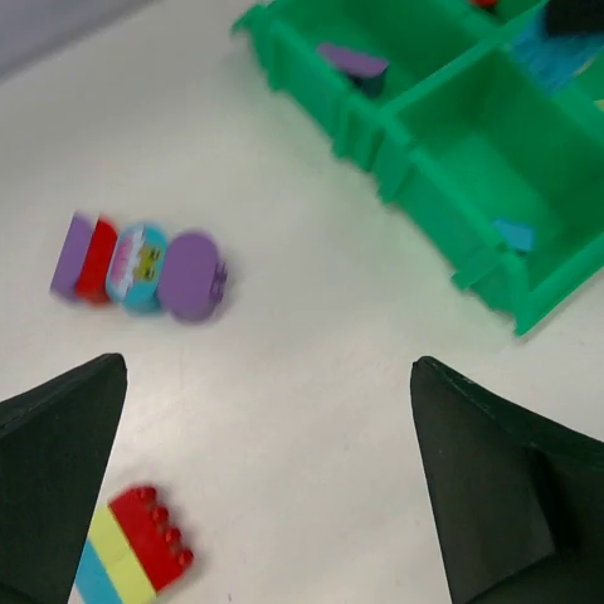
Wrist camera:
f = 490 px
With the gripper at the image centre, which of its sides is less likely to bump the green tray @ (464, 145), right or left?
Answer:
Left.
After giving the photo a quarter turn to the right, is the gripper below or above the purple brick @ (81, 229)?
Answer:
Below.
